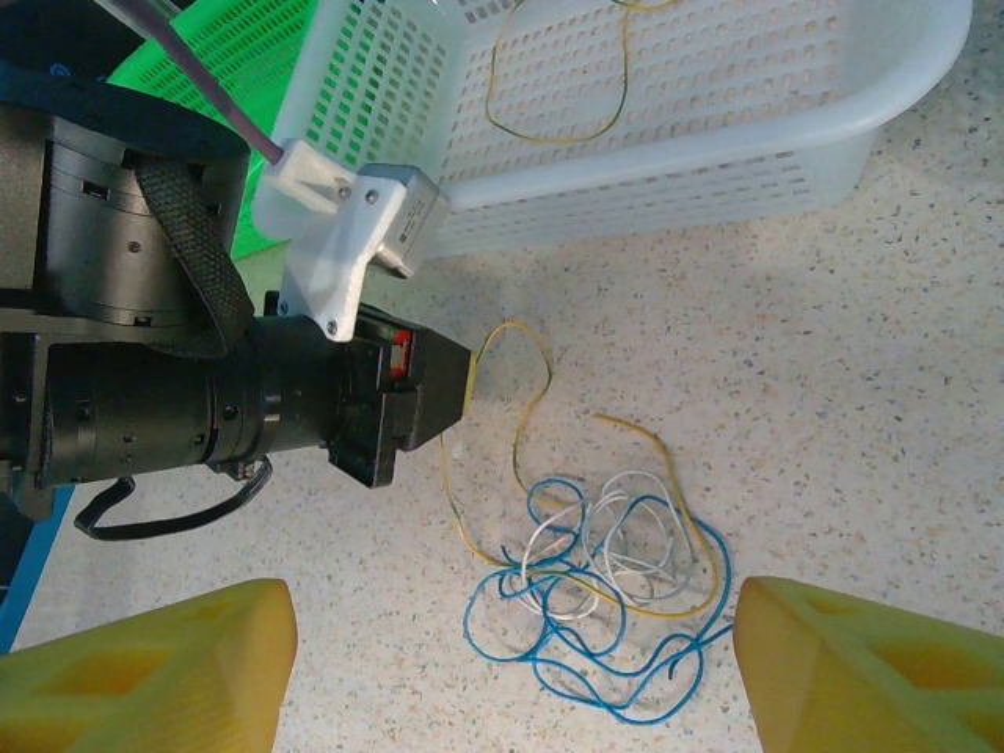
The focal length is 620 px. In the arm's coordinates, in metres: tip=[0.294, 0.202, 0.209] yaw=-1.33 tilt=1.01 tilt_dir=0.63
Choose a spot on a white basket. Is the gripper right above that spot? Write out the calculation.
White basket: pixel (761, 101)
Going straight down, the gripper lands at: (767, 643)
Error right in the image ≈ 0.046 m
Error up in the image ≈ 0.260 m
Image right, in the arm's axes = (cos(yaw), sin(yaw)) = (cos(-1.33), sin(-1.33)) = (0.238, -0.971)
Image up, in the arm's axes = (-sin(yaw), cos(yaw)) = (0.971, 0.238)
Move = error right × image right + error up × image up = 0.046 × (0.238, -0.971) + 0.260 × (0.971, 0.238) = (0.263, 0.017) m
Goal = tip + move = (0.294, 0.202) + (0.263, 0.017) = (0.557, 0.219) m
Distance to move = √(0.263² + 0.017²) = 0.264 m
Lined up (within 0.02 m)? 0.264 ≥ 0.02, so no
